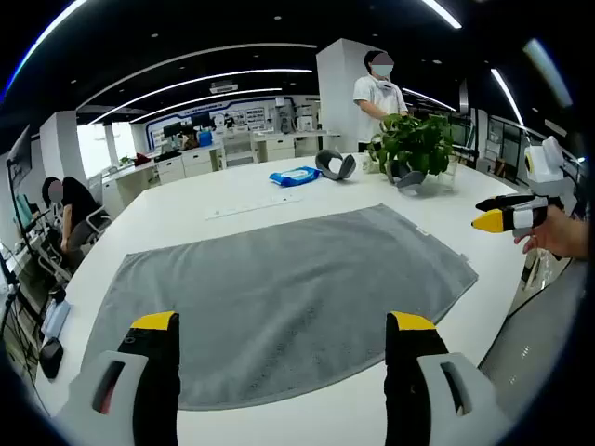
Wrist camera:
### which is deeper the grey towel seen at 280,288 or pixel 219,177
Pixel 219,177

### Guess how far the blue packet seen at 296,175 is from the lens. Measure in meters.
Around 0.719 meters

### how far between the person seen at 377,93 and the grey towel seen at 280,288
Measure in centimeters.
Around 170.7 centimeters

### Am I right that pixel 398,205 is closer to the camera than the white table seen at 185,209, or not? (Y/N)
Y

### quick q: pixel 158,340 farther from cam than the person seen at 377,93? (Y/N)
N

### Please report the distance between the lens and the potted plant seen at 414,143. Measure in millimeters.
Around 557 millimeters

